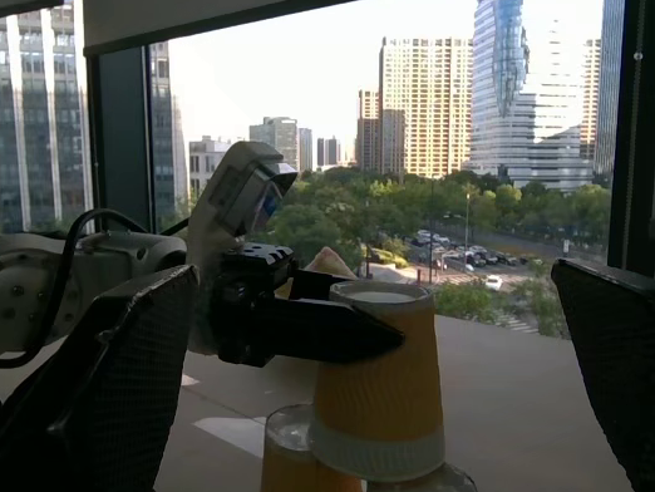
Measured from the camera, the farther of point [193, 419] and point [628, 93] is point [628, 93].
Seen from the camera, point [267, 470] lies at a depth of 0.262 meters.
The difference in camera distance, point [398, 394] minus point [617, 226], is -0.542 meters.
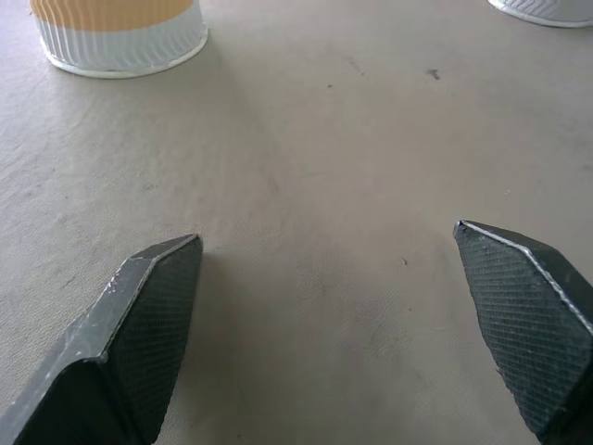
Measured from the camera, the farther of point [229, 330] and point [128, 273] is point [229, 330].
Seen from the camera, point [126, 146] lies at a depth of 0.128 meters.
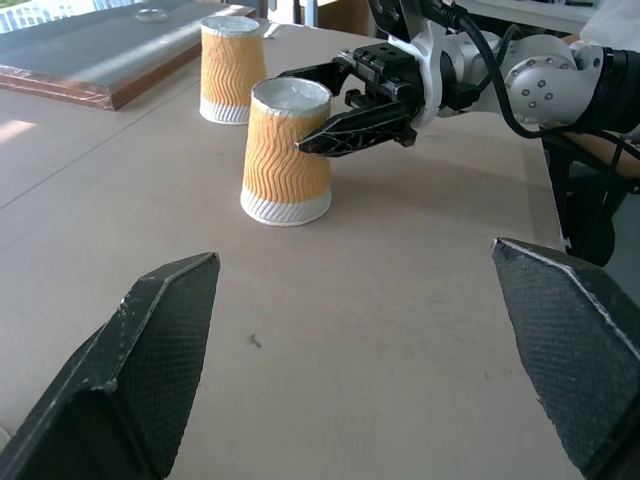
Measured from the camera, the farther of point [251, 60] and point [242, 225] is point [251, 60].
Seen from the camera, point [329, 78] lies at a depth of 0.315 meters.
